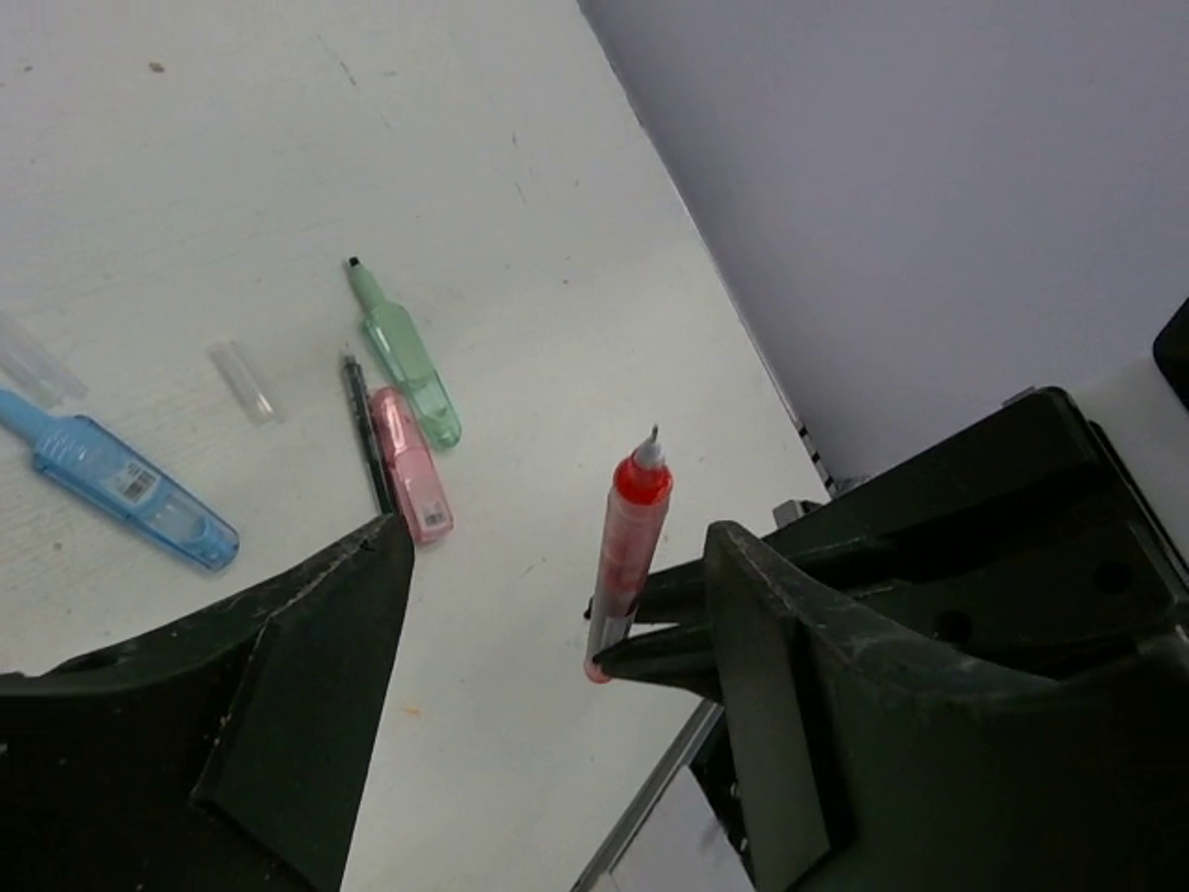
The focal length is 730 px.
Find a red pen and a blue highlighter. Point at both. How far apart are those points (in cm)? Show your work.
Red pen: pixel (641, 484), depth ≈ 12.5 cm
Blue highlighter: pixel (80, 456), depth ≈ 28.5 cm
Offset in the image plane ≈ 20.8 cm
Depth offset = 28.5 - 12.5 = 16.0 cm
Straight-line distance = √(offset in the image plane² + depth offset²) = √(20.8² + 16.0²) = 26.2 cm
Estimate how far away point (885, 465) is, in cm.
71.7
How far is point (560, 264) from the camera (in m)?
0.523
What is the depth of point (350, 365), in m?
0.386
